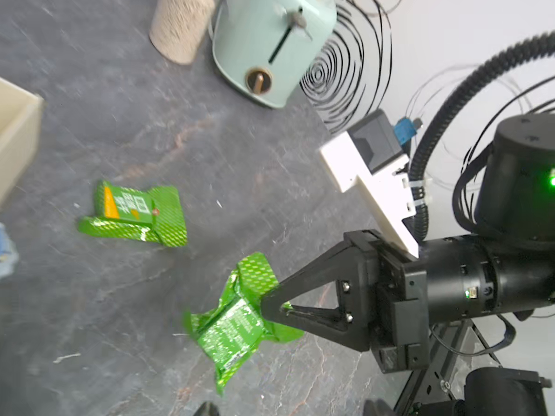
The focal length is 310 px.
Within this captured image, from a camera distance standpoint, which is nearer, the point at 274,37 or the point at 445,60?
the point at 274,37

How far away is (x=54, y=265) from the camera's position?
255 mm

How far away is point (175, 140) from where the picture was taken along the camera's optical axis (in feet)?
1.298

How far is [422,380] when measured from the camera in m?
0.414

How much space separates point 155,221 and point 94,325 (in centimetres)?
10.2

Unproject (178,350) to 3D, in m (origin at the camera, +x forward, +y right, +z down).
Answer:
(0.273, -0.087, 0.119)

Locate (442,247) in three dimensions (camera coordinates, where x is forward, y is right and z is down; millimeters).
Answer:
(210, 114, 26)

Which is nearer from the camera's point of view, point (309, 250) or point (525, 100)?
point (309, 250)

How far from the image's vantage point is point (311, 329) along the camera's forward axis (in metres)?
0.217

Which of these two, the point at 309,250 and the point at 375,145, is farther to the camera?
the point at 309,250

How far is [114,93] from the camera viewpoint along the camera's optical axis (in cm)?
38.1

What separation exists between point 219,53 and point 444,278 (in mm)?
427

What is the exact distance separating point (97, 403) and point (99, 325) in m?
0.054

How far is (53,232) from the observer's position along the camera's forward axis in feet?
0.879

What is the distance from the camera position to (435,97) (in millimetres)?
564

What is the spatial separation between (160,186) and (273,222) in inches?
5.80

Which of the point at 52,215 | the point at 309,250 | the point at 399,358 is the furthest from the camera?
the point at 309,250

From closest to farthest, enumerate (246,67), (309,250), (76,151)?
(76,151) → (309,250) → (246,67)

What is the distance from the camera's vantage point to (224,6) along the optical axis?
0.455 metres

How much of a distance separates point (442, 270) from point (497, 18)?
485mm

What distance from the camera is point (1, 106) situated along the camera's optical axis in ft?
0.680

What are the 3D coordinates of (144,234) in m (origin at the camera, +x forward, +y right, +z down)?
(0.306, -0.127, 0.025)

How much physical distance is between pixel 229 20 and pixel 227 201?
23.7 cm
